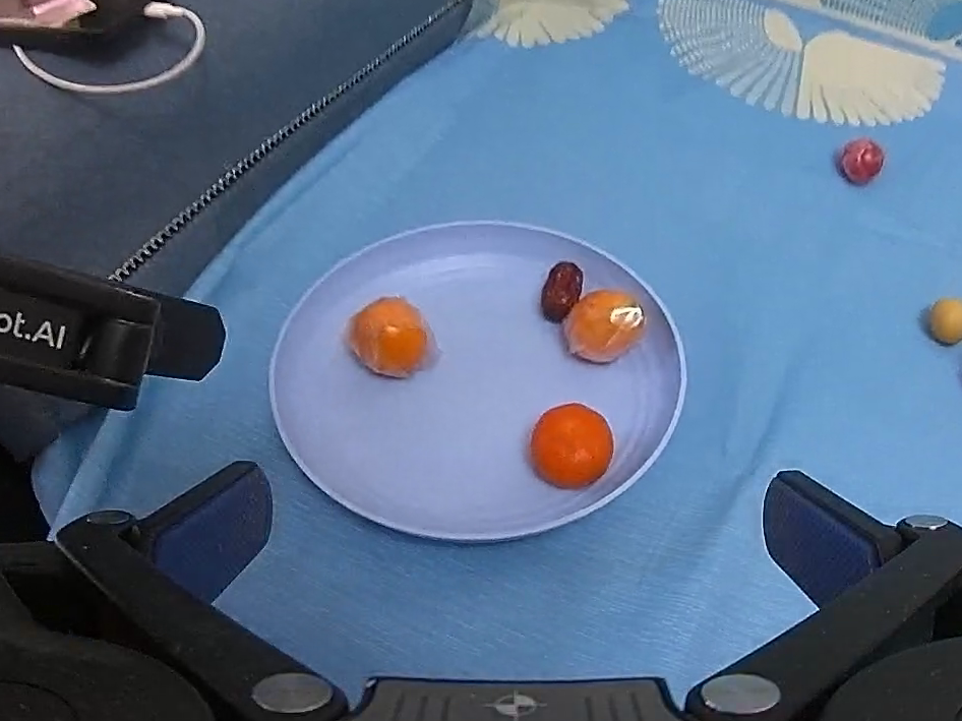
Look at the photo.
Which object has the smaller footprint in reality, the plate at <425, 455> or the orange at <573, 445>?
the orange
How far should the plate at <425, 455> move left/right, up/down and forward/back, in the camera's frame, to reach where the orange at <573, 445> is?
right by 6.5cm, up by 0.9cm, back by 2.3cm
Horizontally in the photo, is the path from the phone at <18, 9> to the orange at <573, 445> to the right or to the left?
right
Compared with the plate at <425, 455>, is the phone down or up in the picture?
up
